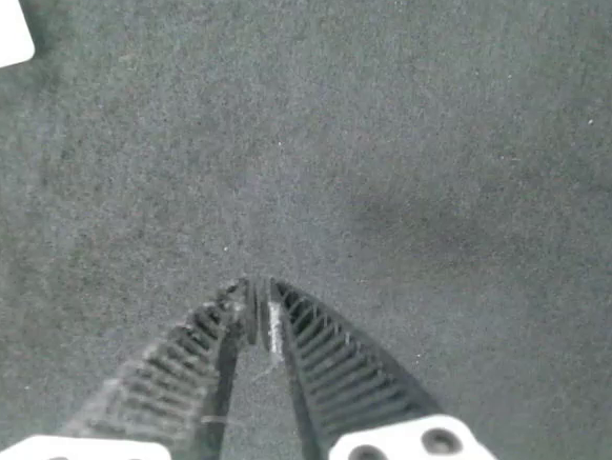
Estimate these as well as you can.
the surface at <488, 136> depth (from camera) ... 6.9 in.
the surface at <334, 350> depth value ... 4.0 in.
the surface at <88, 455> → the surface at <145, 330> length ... 4.3 in.
